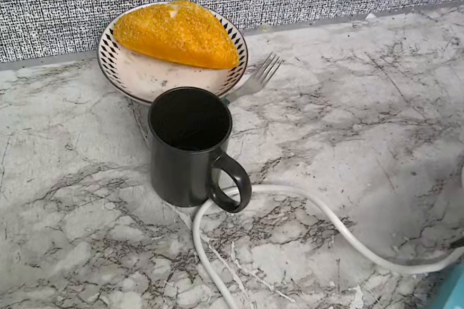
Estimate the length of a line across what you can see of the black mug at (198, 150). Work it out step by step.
Physical size ≈ 11.4 cm
Edges: (195, 88), (202, 203)
Apparent size = √((202 - 195)² + (203 - 88)²) = 115 px
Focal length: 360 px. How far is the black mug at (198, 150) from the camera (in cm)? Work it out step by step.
Distance = focal length · physical size / apparent size = 360 · 11.4 / 115 = 35.7 cm
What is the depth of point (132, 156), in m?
0.425
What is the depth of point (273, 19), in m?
0.602
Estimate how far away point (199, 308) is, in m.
0.332
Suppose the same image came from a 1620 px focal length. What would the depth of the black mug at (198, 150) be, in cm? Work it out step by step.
Distance = focal length · physical size / apparent size = 1620 · 11.4 / 115 = 160.6 cm
